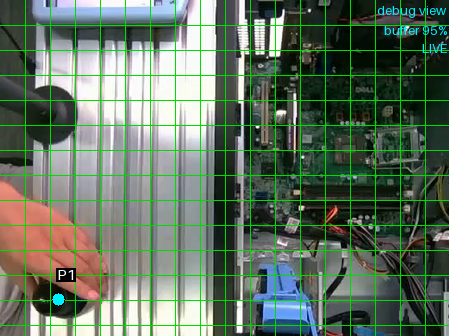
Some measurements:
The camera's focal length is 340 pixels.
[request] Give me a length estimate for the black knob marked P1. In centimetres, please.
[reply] about 6.1 centimeters
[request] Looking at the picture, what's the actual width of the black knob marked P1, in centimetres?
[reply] about 3.5 centimeters
